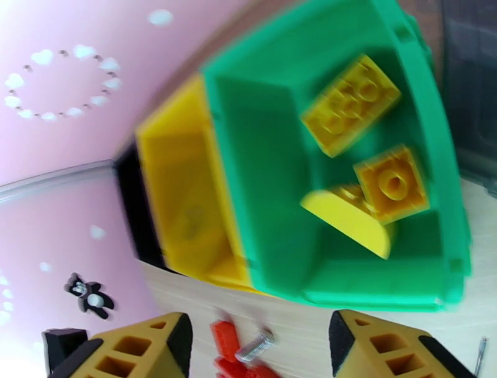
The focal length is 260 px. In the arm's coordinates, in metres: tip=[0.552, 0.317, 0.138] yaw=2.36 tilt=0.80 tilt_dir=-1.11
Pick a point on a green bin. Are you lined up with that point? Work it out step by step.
Green bin: pixel (261, 187)
Going straight down, the gripper lands at: (378, 234)
Offset right in the image ≈ -0.056 m
Offset up in the image ≈ 0.036 m
Image right, in the arm's axes = (cos(yaw), sin(yaw)) = (cos(2.36), sin(2.36)) = (-0.710, 0.704)
Image up, in the arm's axes = (-sin(yaw), cos(yaw)) = (-0.704, -0.710)
Move = offset right × image right + offset up × image up = -0.056 × (-0.710, 0.704) + 0.036 × (-0.704, -0.710) = (0.014, -0.065) m
New position = tip + move = (0.552, 0.317) + (0.014, -0.065) = (0.566, 0.252) m
Distance to move = √(0.014² + (-0.065)²) = 0.066 m
Lined up (within 0.02 m)? 0.066 ≥ 0.02, so no
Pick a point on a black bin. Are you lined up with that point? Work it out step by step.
Black bin: pixel (130, 205)
Going straight down, the gripper lands at: (378, 234)
Offset right in the image ≈ -0.294 m
Offset up in the image ≈ -0.021 m, ignoring height (the point only appears above the landing spot because of the viewpoint)
Image right, in the arm's axes = (cos(yaw), sin(yaw)) = (cos(2.36), sin(2.36)) = (-0.710, 0.704)
Image up, in the arm's axes = (-sin(yaw), cos(yaw)) = (-0.704, -0.710)
Move = offset right × image right + offset up × image up = -0.294 × (-0.710, 0.704) + (-0.021) × (-0.704, -0.710) = (0.224, -0.192) m
New position = tip + move = (0.552, 0.317) + (0.224, -0.192) = (0.776, 0.125) m
Distance to move = √(0.224² + (-0.192)²) = 0.295 m
Lined up (within 0.02 m)? 0.295 ≥ 0.02, so no
